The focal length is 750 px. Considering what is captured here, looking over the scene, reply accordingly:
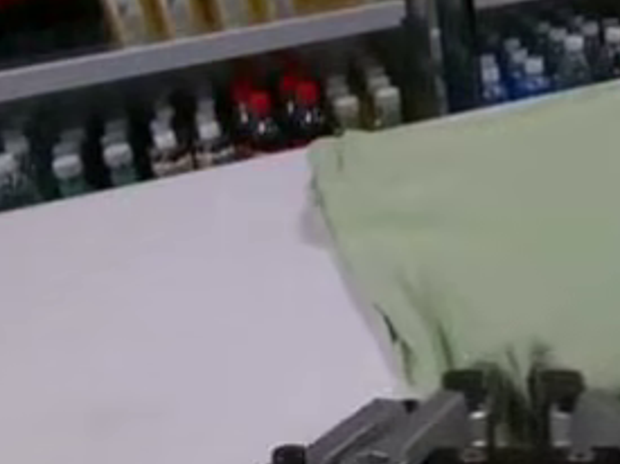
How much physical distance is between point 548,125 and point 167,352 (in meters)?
0.255

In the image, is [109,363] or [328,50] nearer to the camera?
[109,363]

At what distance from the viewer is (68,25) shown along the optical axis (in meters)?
1.143

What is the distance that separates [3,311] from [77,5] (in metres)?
0.842

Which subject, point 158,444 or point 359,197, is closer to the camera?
point 158,444

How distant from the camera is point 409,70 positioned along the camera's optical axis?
1.238 meters

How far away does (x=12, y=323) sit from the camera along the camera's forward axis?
0.382 meters

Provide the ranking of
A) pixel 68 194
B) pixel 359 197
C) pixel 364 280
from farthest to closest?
1. pixel 68 194
2. pixel 359 197
3. pixel 364 280

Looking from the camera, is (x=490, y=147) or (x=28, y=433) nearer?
(x=28, y=433)

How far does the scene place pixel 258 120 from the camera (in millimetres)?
1227

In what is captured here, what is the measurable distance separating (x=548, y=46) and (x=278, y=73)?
49.1cm

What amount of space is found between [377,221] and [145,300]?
11.7 centimetres

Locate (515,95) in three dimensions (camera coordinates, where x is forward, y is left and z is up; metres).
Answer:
(1.271, -0.363, 0.242)

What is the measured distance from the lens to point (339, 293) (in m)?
0.350

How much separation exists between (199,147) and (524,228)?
3.041 ft

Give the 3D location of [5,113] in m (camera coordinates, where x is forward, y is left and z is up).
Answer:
(1.375, 0.500, 0.202)

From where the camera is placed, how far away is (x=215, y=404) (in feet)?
0.993

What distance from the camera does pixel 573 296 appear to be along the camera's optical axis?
29.3cm

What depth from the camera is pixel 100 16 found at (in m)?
1.147

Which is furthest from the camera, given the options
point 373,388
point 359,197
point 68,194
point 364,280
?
point 68,194

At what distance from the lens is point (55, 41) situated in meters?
1.145

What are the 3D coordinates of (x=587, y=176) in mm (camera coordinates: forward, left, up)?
(379, -148, 29)

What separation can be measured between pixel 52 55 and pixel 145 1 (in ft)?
0.488
